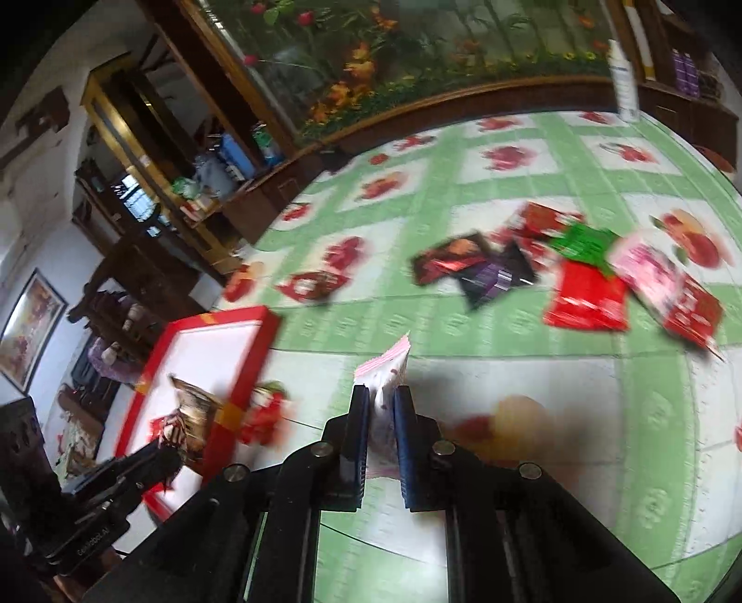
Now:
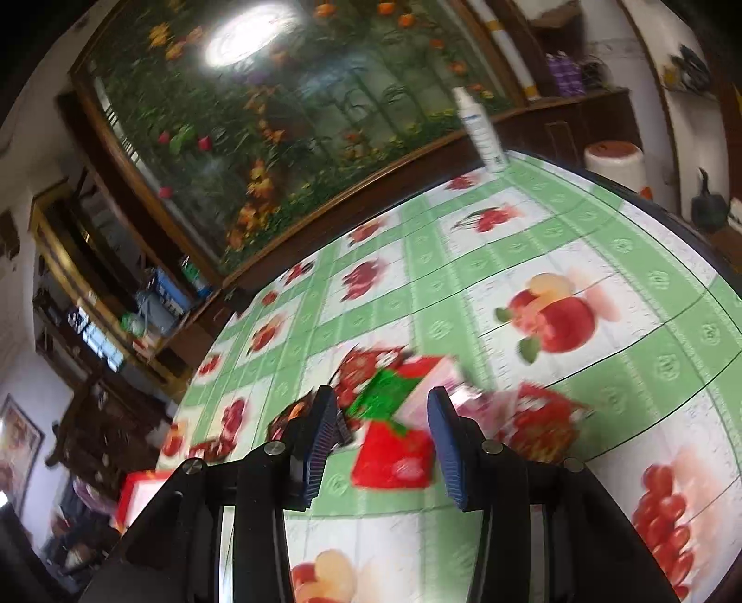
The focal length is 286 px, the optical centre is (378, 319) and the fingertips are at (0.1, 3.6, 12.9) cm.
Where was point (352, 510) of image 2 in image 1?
[545, 350]
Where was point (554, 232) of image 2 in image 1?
[686, 187]
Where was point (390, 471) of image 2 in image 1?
[596, 312]
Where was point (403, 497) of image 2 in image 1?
[599, 342]
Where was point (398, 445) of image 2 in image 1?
[605, 288]
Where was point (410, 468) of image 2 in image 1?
[614, 312]
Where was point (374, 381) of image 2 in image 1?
[572, 228]
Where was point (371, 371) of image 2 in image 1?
[556, 223]
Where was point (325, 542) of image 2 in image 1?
[509, 385]
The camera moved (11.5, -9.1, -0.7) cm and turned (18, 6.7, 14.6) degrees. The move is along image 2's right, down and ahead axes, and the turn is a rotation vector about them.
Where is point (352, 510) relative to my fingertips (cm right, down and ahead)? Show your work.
Match in image 1: (545, 350)
Lens distortion: too large to triangulate
Estimated depth ~ 17.2 cm
Right of the camera ~ -1.9 cm
Down from the camera ~ 13.8 cm
From the fingertips = (right, down, depth) - fingertips = (-1.9, 13.8, 17.2) - (0.1, 3.6, 12.9) = (-2.0, 10.2, 4.3) cm
Would the fingertips close on that exact spot? no
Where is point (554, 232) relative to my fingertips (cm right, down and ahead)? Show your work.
Match in image 1: (686, 187)
Lens distortion: too large to triangulate
Estimated depth ~ 25.6 cm
Right of the camera ~ 19.0 cm
Down from the camera ~ -9.4 cm
From the fingertips = (right, down, depth) - fingertips = (19.0, -9.4, 25.6) - (0.1, 3.6, 12.9) = (18.9, -13.0, 12.7) cm
Would the fingertips close on that exact spot? no
